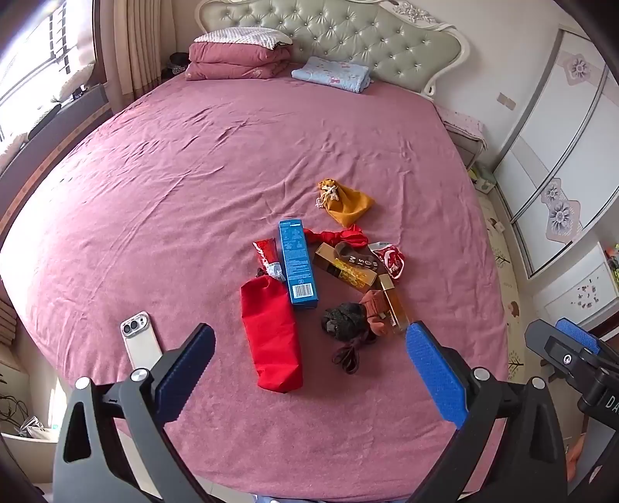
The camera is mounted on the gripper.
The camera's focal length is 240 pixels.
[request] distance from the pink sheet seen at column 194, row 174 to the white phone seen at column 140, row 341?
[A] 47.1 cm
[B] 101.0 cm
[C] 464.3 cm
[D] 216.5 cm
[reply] A
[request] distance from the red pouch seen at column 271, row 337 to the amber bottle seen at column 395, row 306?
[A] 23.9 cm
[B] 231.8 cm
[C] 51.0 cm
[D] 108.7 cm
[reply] A
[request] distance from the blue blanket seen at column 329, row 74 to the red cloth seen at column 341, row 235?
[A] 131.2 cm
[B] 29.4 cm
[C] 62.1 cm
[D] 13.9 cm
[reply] A
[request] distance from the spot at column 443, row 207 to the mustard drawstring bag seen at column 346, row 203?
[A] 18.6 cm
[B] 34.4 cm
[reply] B
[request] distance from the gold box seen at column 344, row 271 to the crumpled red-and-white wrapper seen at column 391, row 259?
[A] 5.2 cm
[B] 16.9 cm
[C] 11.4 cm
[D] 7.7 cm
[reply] C
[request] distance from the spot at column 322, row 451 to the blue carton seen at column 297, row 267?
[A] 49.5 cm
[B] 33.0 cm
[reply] B
